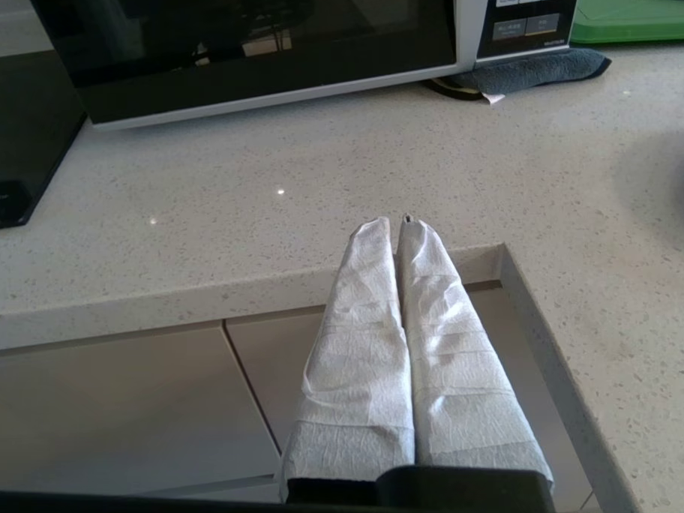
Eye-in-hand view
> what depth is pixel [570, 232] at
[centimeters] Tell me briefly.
The range from the camera to pixel [570, 232] is 33.0 cm.
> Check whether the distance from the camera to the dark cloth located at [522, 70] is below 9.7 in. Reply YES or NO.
NO.
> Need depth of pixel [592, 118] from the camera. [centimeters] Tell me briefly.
From the viewpoint of this photo, pixel [592, 118] is 42.1 cm away.
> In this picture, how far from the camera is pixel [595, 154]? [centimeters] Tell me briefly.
In this image, the depth of pixel [595, 154] is roughly 38.5 cm.
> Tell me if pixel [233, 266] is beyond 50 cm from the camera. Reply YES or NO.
NO.
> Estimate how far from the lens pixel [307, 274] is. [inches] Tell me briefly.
In this image, the depth of pixel [307, 274] is roughly 13.3 in.
